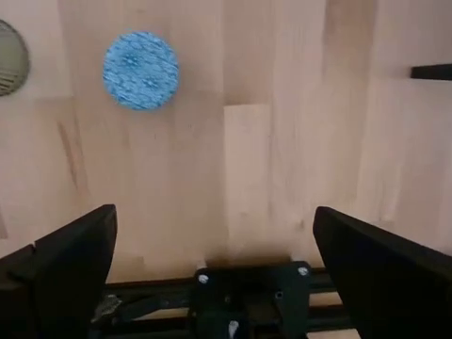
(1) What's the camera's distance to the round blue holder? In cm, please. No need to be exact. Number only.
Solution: 24
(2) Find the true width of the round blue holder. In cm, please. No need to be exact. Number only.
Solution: 6
